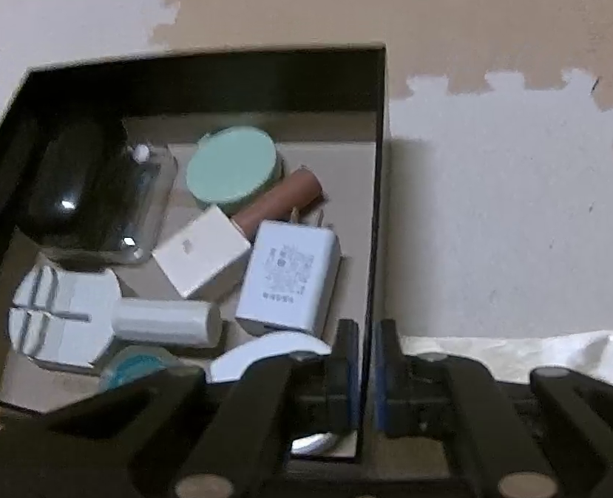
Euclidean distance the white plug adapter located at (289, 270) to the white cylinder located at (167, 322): 5.6cm.
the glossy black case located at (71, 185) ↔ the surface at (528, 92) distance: 25.3cm.
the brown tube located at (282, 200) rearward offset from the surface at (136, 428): 18.5cm.
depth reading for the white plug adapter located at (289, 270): 23.1cm.
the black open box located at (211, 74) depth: 25.7cm.
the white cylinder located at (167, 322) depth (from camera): 22.4cm.
